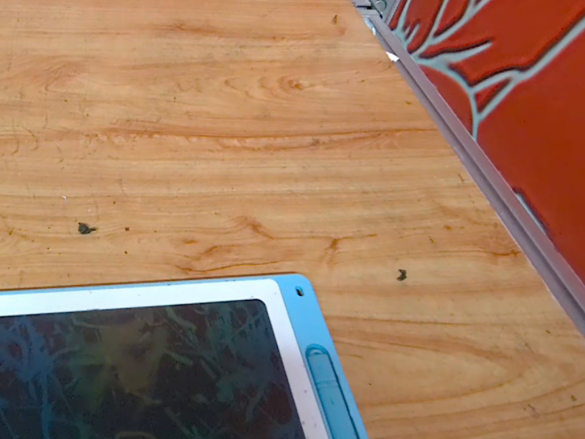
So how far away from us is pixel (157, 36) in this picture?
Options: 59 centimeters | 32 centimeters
32 centimeters
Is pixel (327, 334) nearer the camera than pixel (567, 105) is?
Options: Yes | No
Yes
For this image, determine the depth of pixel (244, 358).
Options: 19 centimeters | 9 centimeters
19 centimeters
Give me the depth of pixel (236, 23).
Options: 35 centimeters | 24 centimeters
35 centimeters
